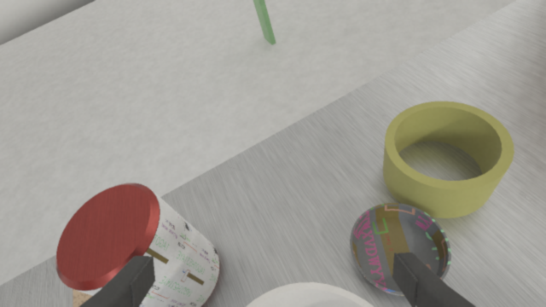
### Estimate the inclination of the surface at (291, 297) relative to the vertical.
3°

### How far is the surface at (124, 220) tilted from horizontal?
0°

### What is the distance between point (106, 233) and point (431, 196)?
23.4 cm

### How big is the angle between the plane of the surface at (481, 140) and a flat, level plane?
90°

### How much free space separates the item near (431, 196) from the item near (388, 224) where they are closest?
0.6 cm

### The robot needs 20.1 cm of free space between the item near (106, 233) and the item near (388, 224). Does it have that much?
nope

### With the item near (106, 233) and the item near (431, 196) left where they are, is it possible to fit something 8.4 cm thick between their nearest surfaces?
yep

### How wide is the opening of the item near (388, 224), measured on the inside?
6.8 cm

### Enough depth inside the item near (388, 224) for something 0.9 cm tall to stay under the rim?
yep

